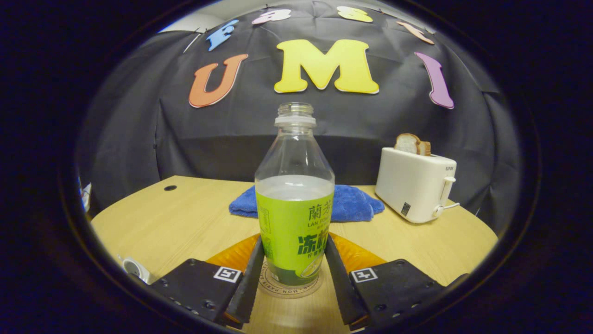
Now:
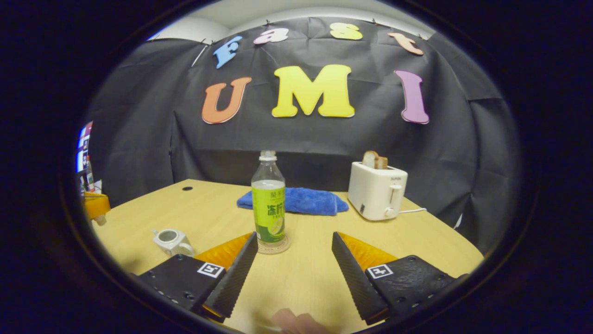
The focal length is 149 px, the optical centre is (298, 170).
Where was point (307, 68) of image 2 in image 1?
[317, 42]
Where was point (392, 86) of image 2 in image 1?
[415, 67]
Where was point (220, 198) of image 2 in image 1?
[209, 200]
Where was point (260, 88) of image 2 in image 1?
[258, 63]
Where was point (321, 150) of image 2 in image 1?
[342, 133]
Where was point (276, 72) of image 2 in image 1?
[279, 45]
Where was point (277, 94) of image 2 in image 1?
[281, 67]
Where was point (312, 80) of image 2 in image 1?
[324, 52]
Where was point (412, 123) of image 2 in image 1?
[439, 107]
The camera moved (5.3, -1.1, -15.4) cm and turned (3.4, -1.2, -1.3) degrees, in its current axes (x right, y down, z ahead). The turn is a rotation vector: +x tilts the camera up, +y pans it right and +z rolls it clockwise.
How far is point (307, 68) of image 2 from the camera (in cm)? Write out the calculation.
Match in image 1: (317, 42)
Lens distortion: too large to triangulate
Depth by eye: about 56.0 cm
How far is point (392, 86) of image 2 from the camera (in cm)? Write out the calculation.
Match in image 1: (415, 67)
Lens distortion: too large to triangulate
Depth by eye: about 45.4 cm
